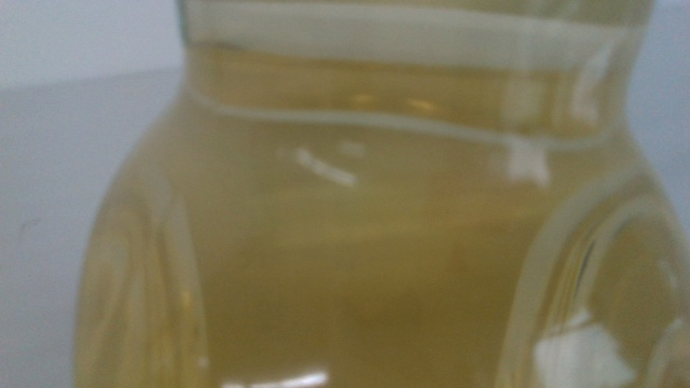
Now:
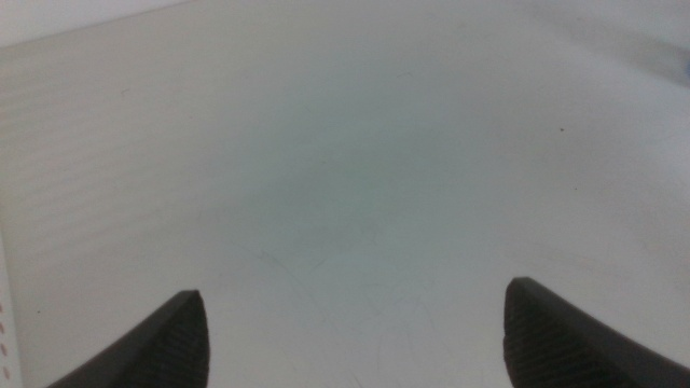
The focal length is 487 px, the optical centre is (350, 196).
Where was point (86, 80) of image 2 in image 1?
out of view
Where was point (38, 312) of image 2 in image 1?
out of view
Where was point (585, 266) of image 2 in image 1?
out of view
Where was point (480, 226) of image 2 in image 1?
out of view
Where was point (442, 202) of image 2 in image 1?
out of view
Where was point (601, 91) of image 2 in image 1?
out of view
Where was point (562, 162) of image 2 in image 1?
out of view
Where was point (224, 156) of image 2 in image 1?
out of view
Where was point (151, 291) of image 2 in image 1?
out of view
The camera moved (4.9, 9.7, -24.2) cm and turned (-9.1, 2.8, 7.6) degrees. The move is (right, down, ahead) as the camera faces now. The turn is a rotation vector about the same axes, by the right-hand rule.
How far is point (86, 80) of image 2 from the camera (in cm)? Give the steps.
In image 1: out of view, so can't triangulate
Depth: about 48.5 cm
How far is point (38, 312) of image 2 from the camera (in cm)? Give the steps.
In image 1: out of view, so can't triangulate
Depth: about 34.0 cm
